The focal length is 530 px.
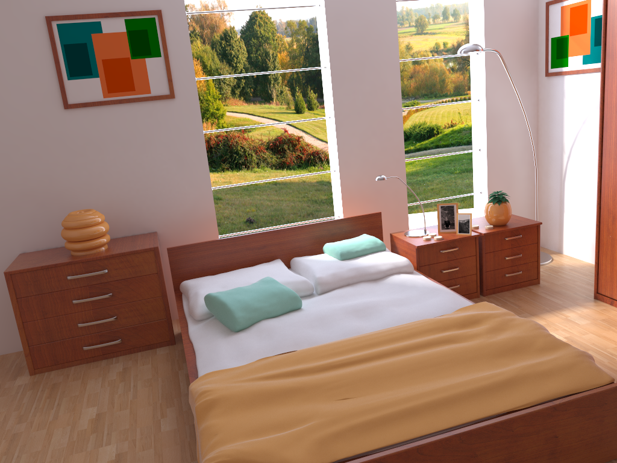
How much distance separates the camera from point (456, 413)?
5.76 feet

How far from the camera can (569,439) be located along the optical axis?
182 centimetres

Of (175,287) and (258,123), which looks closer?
(175,287)

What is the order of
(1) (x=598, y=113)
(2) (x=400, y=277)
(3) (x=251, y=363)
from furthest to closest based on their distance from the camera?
(1) (x=598, y=113)
(2) (x=400, y=277)
(3) (x=251, y=363)

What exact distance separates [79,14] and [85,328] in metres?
1.80

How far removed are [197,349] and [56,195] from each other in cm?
150

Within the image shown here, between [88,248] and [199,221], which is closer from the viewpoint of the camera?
[88,248]

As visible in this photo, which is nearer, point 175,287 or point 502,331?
point 502,331

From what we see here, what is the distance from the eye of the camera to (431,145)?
19.3ft

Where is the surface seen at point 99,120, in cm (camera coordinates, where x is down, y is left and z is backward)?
(-67, 127, -323)

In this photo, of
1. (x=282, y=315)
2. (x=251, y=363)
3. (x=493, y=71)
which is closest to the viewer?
(x=251, y=363)

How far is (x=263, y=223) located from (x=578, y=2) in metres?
3.54

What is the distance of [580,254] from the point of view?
3.94 m

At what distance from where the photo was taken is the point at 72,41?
310 centimetres

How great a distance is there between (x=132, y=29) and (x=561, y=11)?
288 cm

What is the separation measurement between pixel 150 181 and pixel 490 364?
2328 millimetres

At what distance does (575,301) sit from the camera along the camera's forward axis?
3.25 meters

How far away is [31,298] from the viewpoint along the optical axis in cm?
295

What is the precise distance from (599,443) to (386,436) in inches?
31.5

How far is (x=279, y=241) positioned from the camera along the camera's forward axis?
11.3ft

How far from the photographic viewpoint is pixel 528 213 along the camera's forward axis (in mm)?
4285

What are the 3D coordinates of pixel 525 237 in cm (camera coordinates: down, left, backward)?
(4, -141, -347)

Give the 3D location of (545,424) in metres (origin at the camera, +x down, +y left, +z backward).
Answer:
(0.64, -0.79, -1.78)
